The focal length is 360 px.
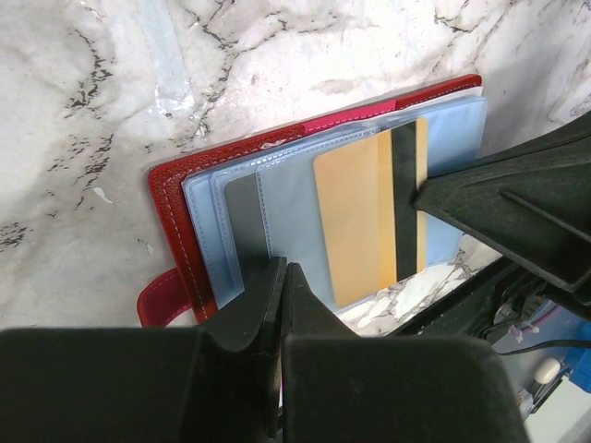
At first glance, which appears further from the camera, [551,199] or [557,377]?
[557,377]

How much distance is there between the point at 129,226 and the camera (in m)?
0.118

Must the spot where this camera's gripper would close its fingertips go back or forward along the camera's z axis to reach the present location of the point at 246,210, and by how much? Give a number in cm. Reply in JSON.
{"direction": "back", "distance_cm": 1.9}

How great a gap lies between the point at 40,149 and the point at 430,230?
0.165 meters

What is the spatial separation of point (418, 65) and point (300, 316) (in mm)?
122

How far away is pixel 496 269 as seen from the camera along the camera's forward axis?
1.026 ft

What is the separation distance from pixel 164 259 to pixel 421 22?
135mm

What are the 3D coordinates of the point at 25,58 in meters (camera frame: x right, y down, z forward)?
(-0.065, -0.040, 0.085)

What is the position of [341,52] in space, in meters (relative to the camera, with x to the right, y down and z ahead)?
(0.016, -0.063, 0.129)

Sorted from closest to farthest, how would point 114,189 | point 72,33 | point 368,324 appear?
1. point 72,33
2. point 114,189
3. point 368,324

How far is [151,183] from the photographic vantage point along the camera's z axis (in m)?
0.113

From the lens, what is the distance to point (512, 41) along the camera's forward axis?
178 mm

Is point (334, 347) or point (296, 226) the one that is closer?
point (334, 347)

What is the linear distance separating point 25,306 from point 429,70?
0.177 meters

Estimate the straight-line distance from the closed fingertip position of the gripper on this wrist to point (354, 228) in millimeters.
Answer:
38

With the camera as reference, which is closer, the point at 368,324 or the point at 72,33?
the point at 72,33

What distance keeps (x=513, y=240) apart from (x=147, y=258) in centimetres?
15.8

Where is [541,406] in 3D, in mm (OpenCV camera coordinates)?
(482, 358, 708)

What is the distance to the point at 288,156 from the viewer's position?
0.130 metres

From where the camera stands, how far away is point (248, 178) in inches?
4.94

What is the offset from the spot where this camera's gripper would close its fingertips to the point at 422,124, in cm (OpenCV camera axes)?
(5.9, -6.2, 0.3)

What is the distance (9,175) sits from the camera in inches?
3.69

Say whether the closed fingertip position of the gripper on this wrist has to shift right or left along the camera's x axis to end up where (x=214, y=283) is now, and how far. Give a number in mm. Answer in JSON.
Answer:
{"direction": "left", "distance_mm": 26}

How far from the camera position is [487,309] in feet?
1.123

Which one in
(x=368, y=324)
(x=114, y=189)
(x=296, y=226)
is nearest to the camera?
(x=114, y=189)

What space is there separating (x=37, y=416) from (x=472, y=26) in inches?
7.60

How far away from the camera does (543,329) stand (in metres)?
0.484
